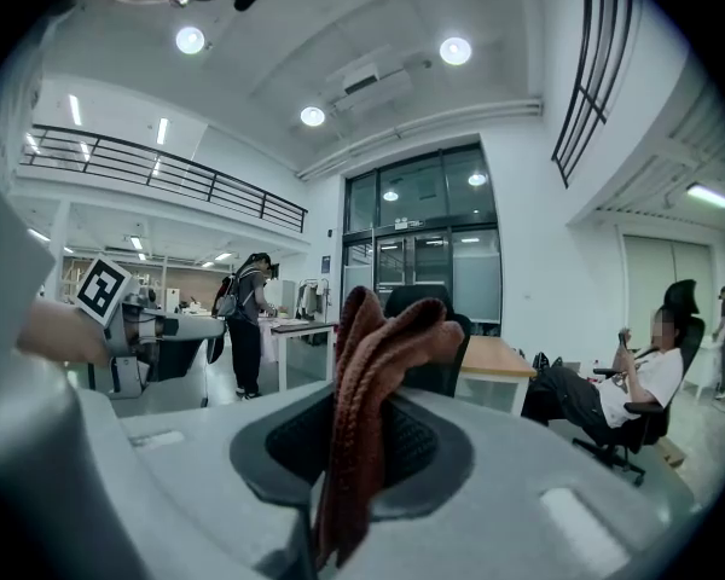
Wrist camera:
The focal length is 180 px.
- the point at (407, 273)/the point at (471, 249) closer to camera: the point at (471, 249)
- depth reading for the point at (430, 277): 344 cm
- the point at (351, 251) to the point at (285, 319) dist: 287 cm
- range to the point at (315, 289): 419 cm
